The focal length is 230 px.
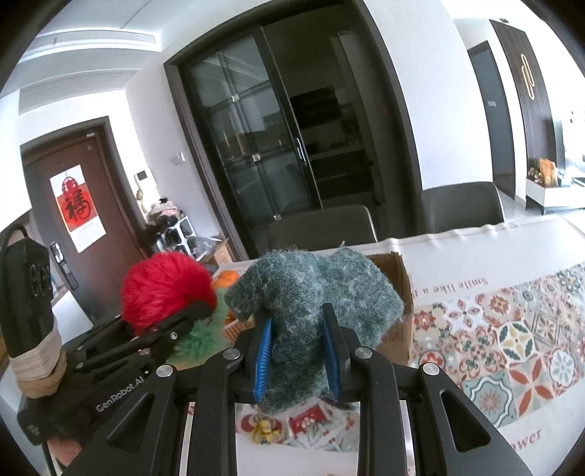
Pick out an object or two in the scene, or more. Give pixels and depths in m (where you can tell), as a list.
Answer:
- patterned tablecloth (512, 348)
- dark green knitted toy (314, 297): 0.110 m
- open cardboard box (400, 293)

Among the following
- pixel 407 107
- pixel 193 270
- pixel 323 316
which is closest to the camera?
pixel 323 316

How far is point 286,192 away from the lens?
1.65 meters

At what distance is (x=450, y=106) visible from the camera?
930 mm

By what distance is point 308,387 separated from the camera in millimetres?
93

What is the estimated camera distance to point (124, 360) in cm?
8.4

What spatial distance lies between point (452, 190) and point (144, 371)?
2.857ft

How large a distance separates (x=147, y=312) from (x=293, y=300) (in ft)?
0.33

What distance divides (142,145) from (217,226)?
1.12 meters

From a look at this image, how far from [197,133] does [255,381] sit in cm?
189.9

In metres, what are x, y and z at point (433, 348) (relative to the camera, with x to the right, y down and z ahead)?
(0.240, 0.168, 0.316)

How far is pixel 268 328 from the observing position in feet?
0.32

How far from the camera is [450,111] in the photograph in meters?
0.95

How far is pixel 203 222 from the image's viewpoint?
6.007ft

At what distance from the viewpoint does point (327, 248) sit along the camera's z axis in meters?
0.75

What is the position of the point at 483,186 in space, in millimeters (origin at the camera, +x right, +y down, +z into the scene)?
(680, -240, 582)

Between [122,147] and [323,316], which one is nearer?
[323,316]

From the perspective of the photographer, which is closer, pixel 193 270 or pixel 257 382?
pixel 257 382
